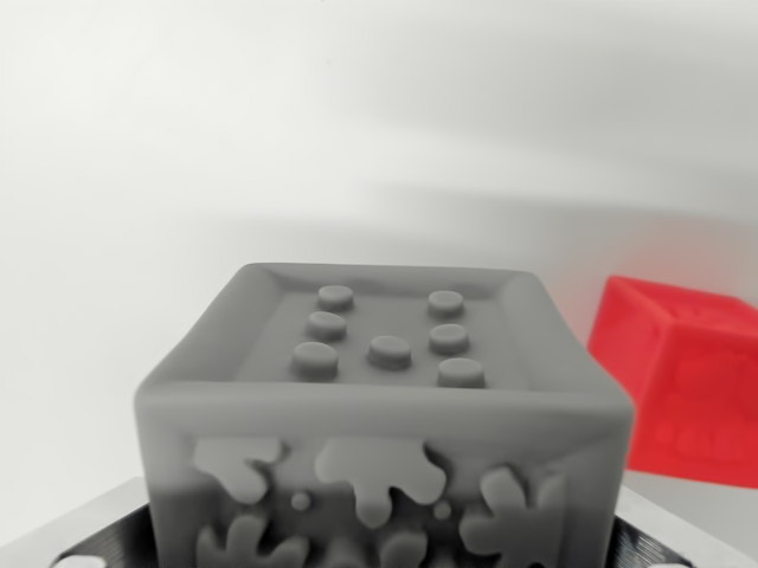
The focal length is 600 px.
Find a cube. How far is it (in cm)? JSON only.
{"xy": [385, 417], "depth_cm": 7.0}
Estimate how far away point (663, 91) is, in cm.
21.8
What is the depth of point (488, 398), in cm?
7.1
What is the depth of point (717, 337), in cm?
19.2
